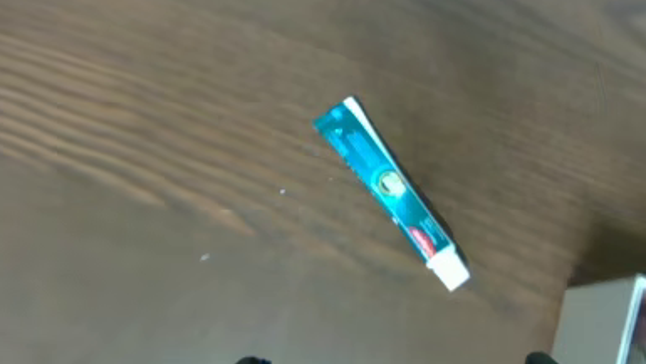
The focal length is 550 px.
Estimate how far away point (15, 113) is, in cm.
35.9
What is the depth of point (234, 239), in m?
0.351
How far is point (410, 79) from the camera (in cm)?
38.9
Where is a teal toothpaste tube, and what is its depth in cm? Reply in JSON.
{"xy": [343, 124], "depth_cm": 36.5}
